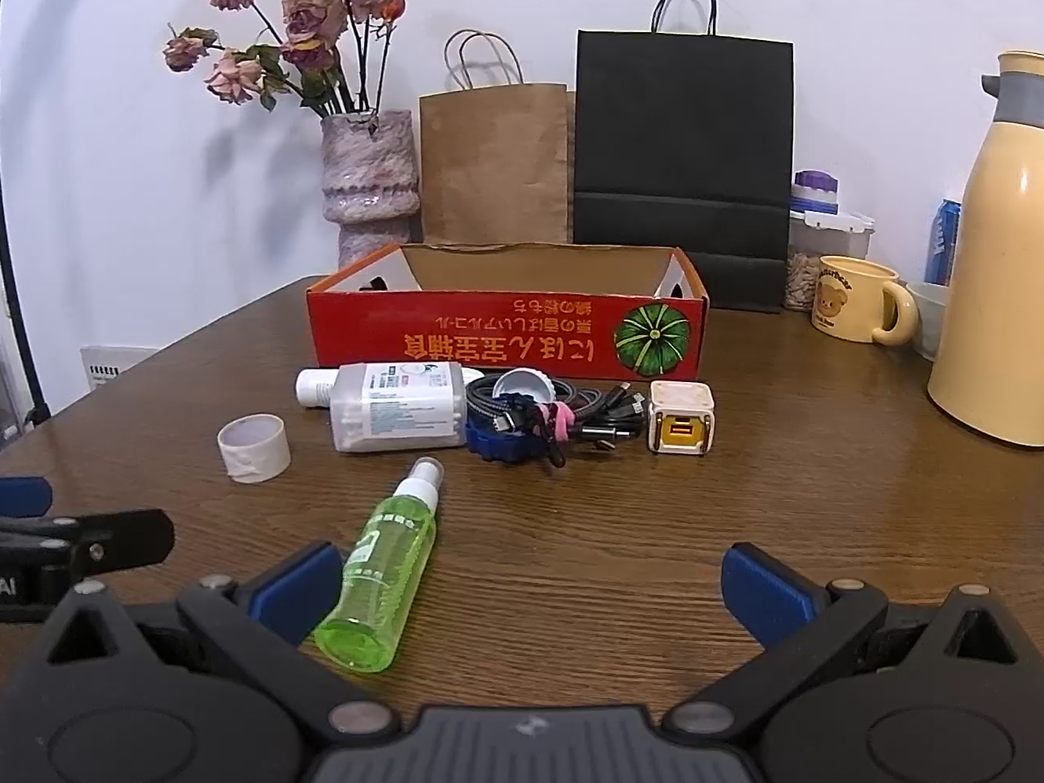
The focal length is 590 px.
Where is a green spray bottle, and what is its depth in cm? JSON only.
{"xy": [386, 566], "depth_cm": 22.3}
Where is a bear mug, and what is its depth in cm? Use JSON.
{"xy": [851, 308], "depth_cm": 54.8}
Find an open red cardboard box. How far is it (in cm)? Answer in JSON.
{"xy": [509, 332], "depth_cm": 45.2}
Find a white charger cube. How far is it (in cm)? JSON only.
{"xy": [681, 416], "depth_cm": 34.5}
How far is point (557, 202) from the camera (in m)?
0.70
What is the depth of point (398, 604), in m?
0.22
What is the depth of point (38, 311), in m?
1.10
